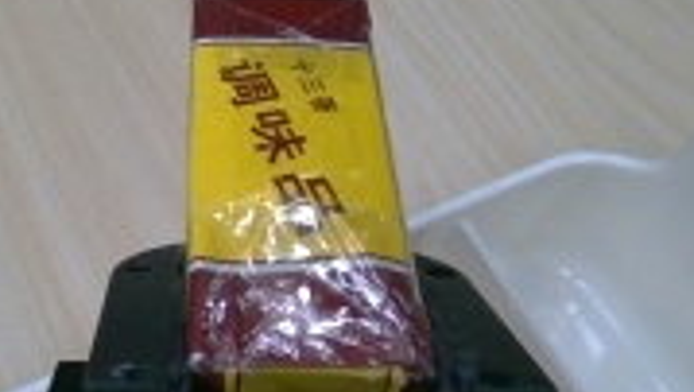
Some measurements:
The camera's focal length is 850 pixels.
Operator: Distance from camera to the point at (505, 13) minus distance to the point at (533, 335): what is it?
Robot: 7.2 centimetres
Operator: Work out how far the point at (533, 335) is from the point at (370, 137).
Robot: 18.0 centimetres
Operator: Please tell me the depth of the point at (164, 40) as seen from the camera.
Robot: 31.4 centimetres
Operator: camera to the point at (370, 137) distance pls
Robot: 9.3 centimetres
